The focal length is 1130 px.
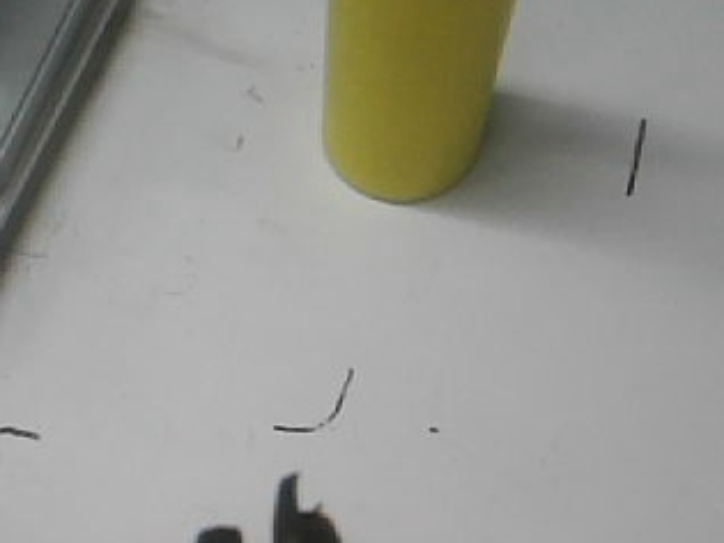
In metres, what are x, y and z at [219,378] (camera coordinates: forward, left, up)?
(0.410, 0.052, -0.039)

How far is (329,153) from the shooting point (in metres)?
0.452

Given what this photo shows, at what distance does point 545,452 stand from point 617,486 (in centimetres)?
2.6

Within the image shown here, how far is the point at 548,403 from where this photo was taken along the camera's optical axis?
413 mm

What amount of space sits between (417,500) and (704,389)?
0.367 ft

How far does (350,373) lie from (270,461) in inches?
1.76

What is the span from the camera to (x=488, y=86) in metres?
0.419

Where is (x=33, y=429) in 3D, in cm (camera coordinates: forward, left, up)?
(39.5, 11.7, -5.6)

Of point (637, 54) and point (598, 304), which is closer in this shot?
point (598, 304)

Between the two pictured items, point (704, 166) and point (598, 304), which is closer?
point (598, 304)

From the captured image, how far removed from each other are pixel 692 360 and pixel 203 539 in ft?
0.617

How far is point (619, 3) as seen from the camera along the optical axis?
50.8cm

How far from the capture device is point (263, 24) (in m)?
0.492

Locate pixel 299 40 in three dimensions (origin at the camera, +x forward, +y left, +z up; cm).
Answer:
(48.9, 2.7, 9.9)

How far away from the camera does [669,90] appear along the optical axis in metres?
0.485

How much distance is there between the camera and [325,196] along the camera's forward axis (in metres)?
0.451

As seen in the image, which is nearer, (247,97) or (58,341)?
(58,341)

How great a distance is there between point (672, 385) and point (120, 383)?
0.199 m

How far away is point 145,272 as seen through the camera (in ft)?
1.407

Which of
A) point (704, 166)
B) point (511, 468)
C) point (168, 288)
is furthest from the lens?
point (704, 166)

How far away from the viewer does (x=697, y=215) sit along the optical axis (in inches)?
17.95

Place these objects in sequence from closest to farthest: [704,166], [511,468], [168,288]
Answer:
[511,468] < [168,288] < [704,166]

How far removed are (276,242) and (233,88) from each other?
7.7cm
